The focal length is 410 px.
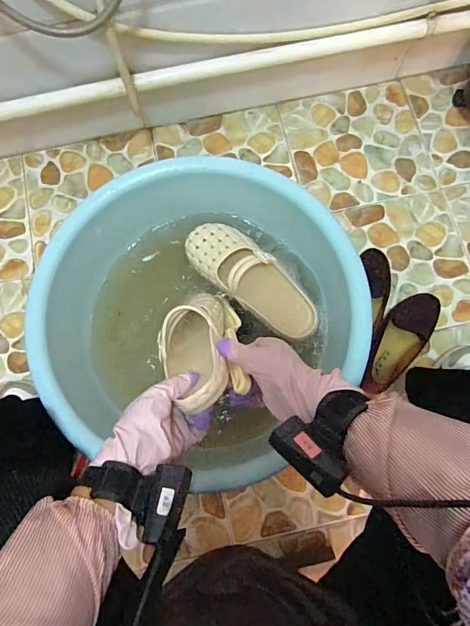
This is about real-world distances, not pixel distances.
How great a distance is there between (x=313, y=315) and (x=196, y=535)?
0.454 m

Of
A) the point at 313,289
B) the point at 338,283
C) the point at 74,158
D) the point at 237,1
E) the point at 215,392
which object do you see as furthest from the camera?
the point at 74,158

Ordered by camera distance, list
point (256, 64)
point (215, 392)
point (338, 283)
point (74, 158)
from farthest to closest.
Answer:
1. point (74, 158)
2. point (256, 64)
3. point (338, 283)
4. point (215, 392)

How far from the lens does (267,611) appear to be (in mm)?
359

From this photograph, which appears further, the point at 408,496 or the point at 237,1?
the point at 237,1

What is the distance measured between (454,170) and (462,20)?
27.9cm

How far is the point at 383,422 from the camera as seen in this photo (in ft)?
1.152

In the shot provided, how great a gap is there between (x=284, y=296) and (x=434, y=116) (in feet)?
2.098

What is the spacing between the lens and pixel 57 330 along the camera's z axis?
1.841ft

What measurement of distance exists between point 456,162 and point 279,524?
83.5cm

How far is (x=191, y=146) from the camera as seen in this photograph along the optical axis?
95.2 centimetres

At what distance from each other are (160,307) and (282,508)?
432 millimetres

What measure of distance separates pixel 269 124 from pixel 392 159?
28.8 cm

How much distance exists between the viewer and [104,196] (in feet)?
1.883

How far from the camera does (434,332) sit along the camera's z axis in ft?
2.692

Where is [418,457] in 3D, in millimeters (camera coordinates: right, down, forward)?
(142, 112, 320)

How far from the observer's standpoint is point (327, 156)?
0.928 metres

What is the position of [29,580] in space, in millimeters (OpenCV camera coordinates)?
(-154, 201, 310)

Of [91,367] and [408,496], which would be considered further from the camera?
[91,367]

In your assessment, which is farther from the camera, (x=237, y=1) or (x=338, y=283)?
(x=237, y=1)

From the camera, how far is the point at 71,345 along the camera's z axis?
59.0 centimetres

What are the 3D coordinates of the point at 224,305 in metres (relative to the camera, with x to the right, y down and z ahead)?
(-0.015, -0.012, 0.628)

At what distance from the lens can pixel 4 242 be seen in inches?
35.79
